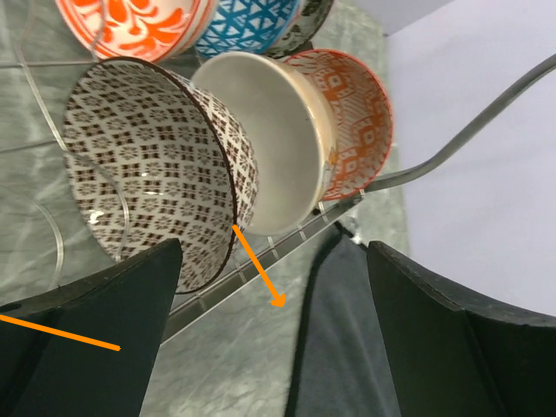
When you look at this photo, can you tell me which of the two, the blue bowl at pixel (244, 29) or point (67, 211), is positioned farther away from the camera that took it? The blue bowl at pixel (244, 29).
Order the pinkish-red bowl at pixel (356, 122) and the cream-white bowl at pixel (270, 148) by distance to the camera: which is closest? The cream-white bowl.
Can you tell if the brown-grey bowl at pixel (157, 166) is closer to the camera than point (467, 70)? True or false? True.
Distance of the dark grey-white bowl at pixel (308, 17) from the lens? ~9.8 inches.
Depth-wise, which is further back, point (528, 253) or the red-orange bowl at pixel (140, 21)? Point (528, 253).
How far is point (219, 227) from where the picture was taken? ~7.8 inches.
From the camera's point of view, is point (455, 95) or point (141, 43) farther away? Point (455, 95).
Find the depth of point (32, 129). ~8.4 inches.
